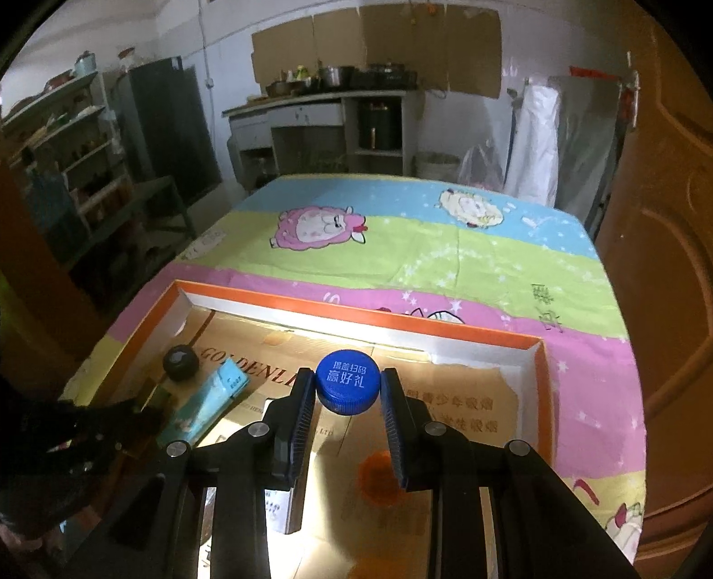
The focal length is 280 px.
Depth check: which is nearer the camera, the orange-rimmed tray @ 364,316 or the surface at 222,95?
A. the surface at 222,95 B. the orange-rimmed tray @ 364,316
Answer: B
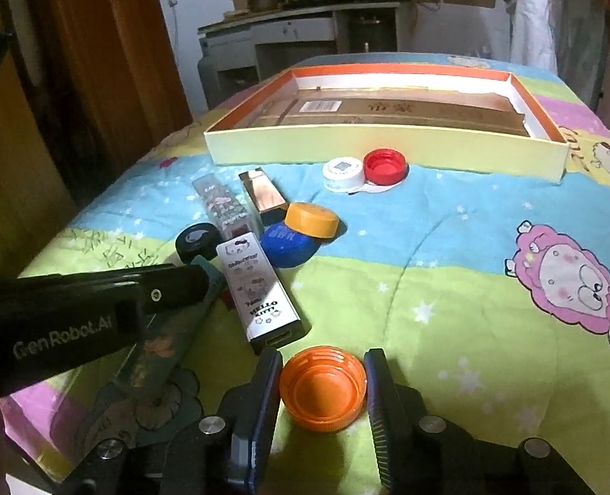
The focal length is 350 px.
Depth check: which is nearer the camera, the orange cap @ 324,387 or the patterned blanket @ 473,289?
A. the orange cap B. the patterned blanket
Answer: A
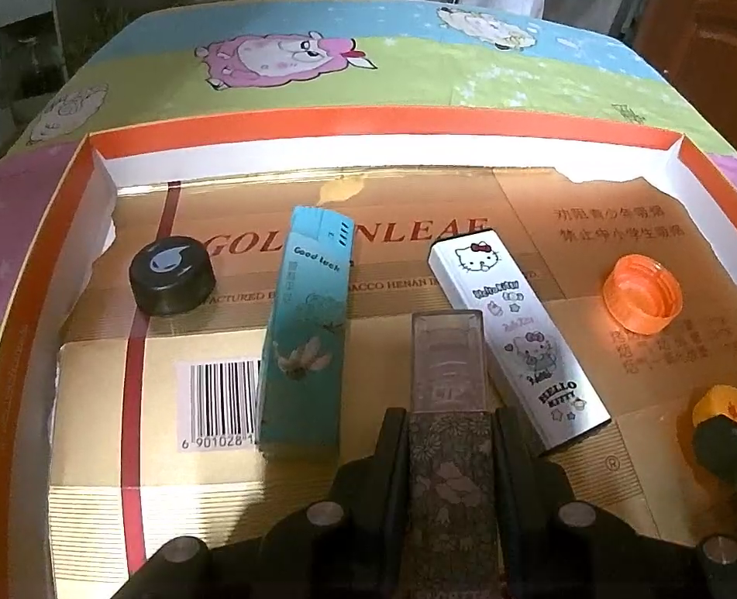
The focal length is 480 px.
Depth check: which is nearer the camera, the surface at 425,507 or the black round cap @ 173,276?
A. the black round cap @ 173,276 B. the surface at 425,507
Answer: B
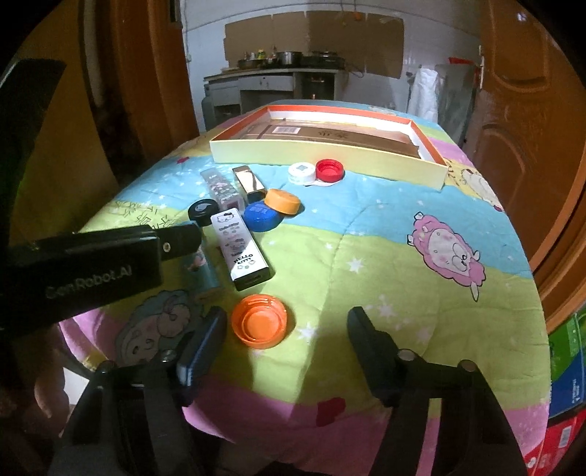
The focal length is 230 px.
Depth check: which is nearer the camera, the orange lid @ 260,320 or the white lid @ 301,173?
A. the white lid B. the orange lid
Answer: B
